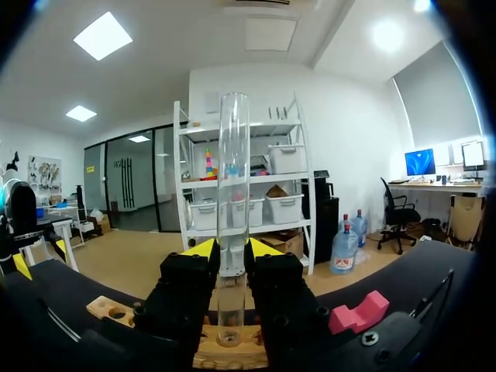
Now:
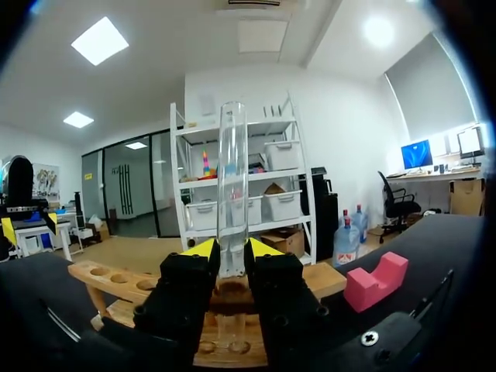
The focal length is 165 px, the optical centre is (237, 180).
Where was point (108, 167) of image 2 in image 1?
[110, 160]
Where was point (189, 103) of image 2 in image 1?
[193, 100]
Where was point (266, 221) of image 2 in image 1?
[266, 223]
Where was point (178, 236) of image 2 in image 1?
[179, 232]
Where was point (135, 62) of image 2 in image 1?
[139, 57]
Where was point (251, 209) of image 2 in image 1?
[252, 211]
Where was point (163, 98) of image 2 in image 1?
[167, 93]
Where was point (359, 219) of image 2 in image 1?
[359, 224]
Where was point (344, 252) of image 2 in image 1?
[342, 257]
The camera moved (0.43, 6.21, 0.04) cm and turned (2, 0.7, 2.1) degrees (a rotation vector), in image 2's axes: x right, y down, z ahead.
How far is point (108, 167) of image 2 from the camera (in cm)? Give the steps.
Match in image 1: (110, 160)
Lens distortion: too large to triangulate
Estimated depth ≈ 318.1 cm
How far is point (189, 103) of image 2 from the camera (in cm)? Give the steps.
Match in image 1: (193, 100)
Lens distortion: too large to triangulate
Estimated depth ≈ 187.2 cm
